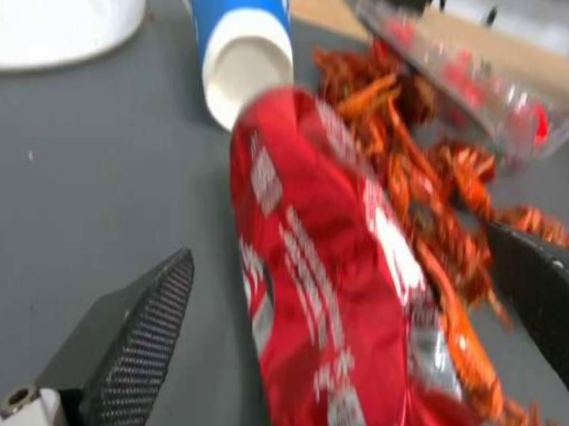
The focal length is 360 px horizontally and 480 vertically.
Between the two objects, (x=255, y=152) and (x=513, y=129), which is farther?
(x=513, y=129)

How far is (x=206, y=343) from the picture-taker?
0.479 feet

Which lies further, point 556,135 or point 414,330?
point 556,135

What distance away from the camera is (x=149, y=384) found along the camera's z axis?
9.2 centimetres

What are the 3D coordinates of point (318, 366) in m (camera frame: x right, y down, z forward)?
(0.011, 0.035, 0.106)

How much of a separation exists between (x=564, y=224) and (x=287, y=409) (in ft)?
0.874

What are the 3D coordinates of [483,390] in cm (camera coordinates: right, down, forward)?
(8.3, 5.6, 14.1)

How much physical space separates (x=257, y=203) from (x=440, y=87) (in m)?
0.145

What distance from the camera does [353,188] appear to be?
12.8cm

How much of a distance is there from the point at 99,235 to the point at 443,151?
0.674ft

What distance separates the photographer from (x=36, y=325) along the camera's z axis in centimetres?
13.8

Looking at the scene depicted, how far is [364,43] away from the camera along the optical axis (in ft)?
1.290

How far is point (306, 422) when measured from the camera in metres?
0.102

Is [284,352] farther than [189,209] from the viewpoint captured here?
No

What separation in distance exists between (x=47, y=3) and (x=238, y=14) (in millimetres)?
110

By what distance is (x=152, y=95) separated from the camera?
24.4cm

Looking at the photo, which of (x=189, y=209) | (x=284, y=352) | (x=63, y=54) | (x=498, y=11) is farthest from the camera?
(x=498, y=11)

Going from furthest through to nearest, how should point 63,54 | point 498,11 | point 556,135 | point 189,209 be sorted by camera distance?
1. point 498,11
2. point 556,135
3. point 63,54
4. point 189,209

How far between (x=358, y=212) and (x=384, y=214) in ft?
0.035

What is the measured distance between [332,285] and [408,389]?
3.6 cm

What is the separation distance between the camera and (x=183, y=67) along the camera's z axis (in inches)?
10.86

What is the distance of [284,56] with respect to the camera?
21.0cm

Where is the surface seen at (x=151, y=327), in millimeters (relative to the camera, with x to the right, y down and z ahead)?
(-34, 22, 93)
